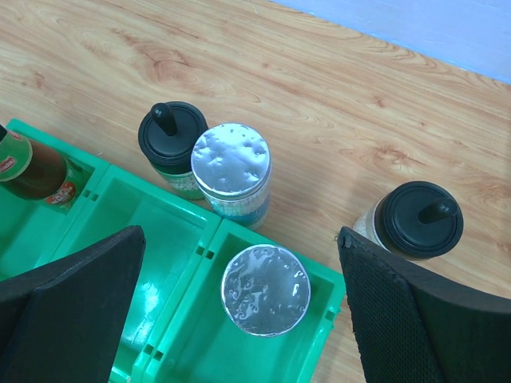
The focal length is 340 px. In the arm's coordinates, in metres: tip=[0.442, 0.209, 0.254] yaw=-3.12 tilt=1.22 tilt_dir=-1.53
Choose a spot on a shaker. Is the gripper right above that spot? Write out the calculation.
Shaker: at (265, 290)
Going straight down, the gripper lands at: (246, 262)
Error right in the image ≈ 0.013 m
Error up in the image ≈ -0.017 m
Image right, in the arm's axes = (cos(yaw), sin(yaw)) = (cos(-3.12), sin(-3.12)) = (-1.000, -0.022)
Image up, in the arm's axes = (-sin(yaw), cos(yaw)) = (0.022, -1.000)
Move = error right · image right + error up · image up = 0.013 · (-1.000, -0.022) + (-0.017) · (0.022, -1.000) = (-0.013, 0.017) m
New position = tip + move = (0.442, 0.209) + (-0.013, 0.017) = (0.429, 0.226) m
Length of the move = √((-0.013)² + 0.017²) = 0.021 m
Lined up (within 0.02 m)? 0.021 ≥ 0.02, so no
